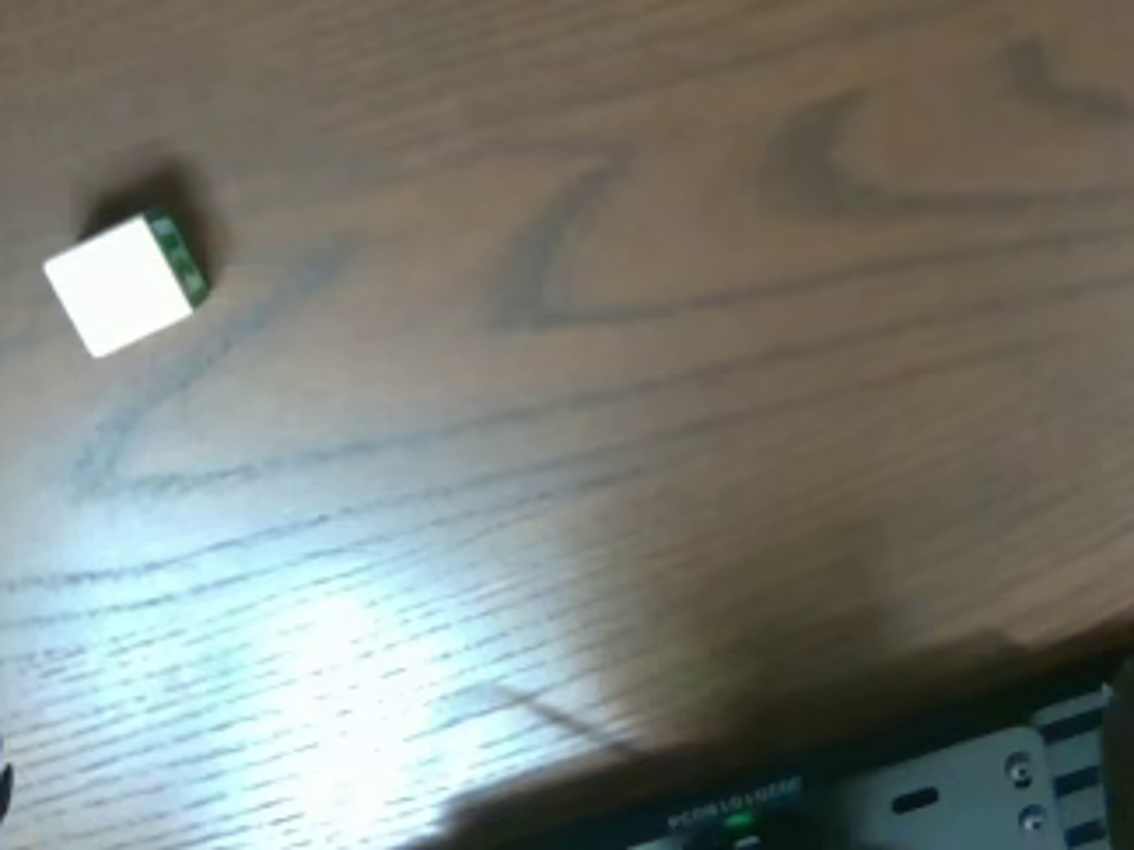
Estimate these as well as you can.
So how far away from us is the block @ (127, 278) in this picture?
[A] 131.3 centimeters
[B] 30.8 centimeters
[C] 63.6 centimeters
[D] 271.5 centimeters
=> B
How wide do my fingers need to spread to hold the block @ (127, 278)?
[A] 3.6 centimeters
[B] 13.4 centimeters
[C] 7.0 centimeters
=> A
